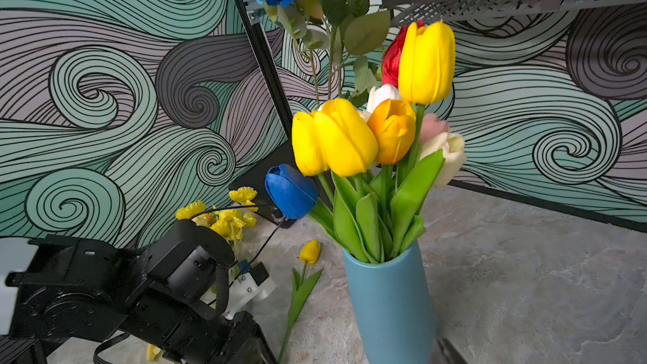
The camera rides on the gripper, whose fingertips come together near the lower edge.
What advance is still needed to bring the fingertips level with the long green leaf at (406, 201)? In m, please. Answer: I'd say 0.122 metres.
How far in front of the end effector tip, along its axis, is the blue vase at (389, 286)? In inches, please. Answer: It's 5.4 inches.
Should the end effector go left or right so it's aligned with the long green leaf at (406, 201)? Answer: It's right for the long green leaf at (406, 201).
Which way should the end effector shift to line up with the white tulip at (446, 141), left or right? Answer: Right, as far as I can tell.
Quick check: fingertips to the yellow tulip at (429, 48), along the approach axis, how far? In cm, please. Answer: 12.1 centimetres more.
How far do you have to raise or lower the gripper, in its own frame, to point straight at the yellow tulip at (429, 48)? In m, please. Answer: The up/down offset of the yellow tulip at (429, 48) from the tool axis, in the tool frame, is 0.084 metres up.
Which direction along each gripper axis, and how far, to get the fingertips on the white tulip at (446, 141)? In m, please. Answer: The TCP reaches the white tulip at (446, 141) after a tool-frame translation of 0.069 metres right, 0.030 metres up and 0.127 metres forward.
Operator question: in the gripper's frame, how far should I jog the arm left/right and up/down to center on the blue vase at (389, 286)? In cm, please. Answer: The sideways and vertical offset from the gripper's axis to the blue vase at (389, 286) is 4.3 centimetres right and 10.2 centimetres down.
